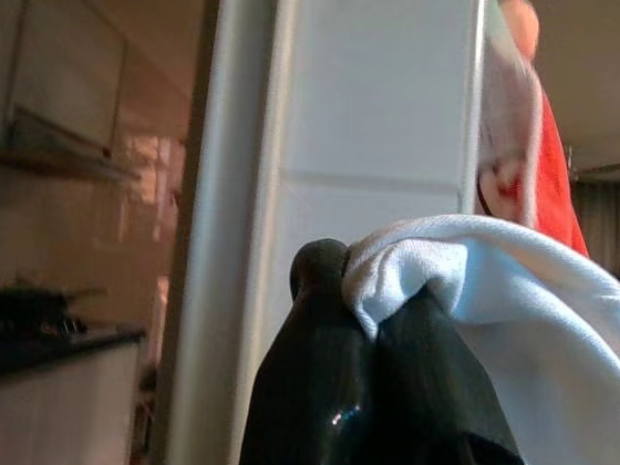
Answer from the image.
Question: Looking at this photo, is the point at (564, 440) or the point at (391, 280) farther from where the picture was taken? Tell me briefly.
Answer: The point at (564, 440), I'd say.

Question: Tell me the distance between the point at (391, 280) and the point at (330, 281). Answer in a sentence.
Answer: My estimate is 0.010 m.

Question: What's the distance from my viewpoint to the point at (539, 355)? Tell me briefly.
Answer: Depth: 0.086 m.

Question: Say the depth of the point at (576, 321). Answer in a sentence.
Answer: That's 0.081 m.

Question: How far is the point at (539, 355) to the point at (576, 321)? Tell me briefly.
Answer: approx 0.010 m

